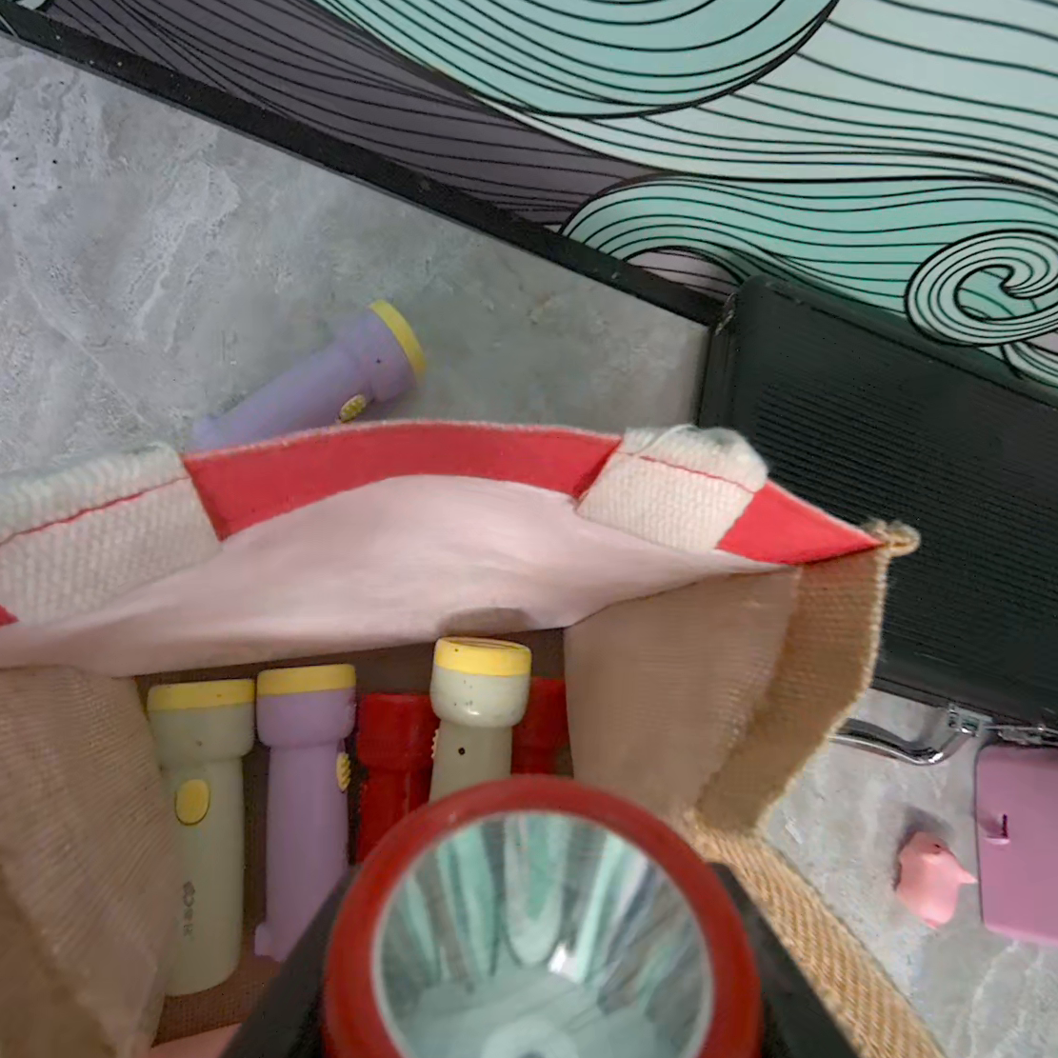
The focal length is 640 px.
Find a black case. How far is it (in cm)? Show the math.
Position in the image: (899, 427)
Edges: (882, 688), (977, 351)
Size in the image = sqrt((977 - 882)^2 + (688 - 351)^2) = 350 px
True size: about 22.0 cm
Distance from the camera = focal length * true size / size in the image = 640 * 22.0 / 350 = 40.2 cm
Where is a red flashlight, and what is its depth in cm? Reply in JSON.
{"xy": [397, 720], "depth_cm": 30.3}
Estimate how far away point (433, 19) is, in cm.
35.8
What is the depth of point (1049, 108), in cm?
31.8
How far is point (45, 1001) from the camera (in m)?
0.116
